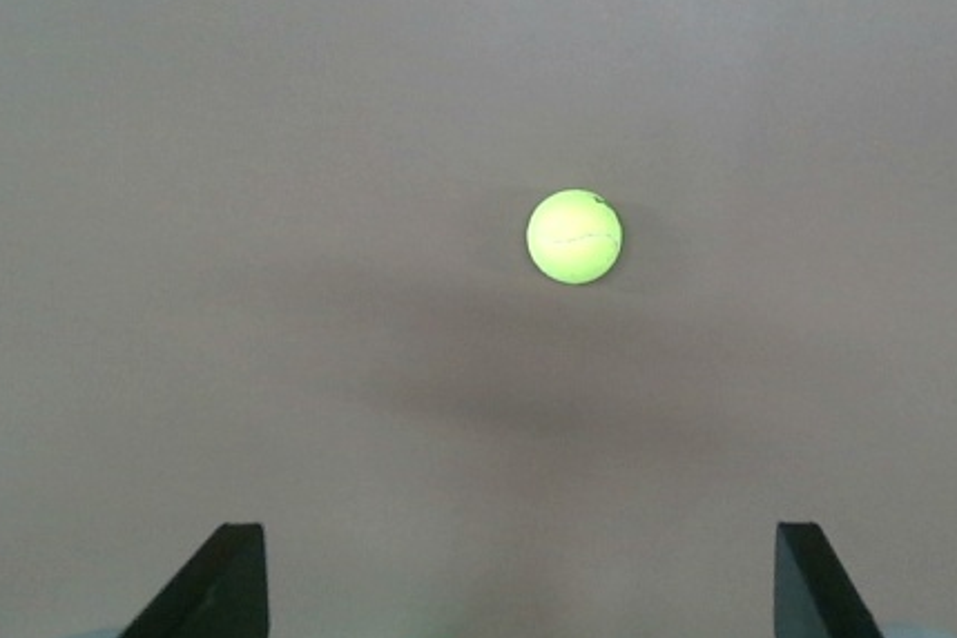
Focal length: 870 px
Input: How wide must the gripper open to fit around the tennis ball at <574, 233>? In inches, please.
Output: 2.6 inches
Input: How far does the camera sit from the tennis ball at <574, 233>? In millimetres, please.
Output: 592 millimetres
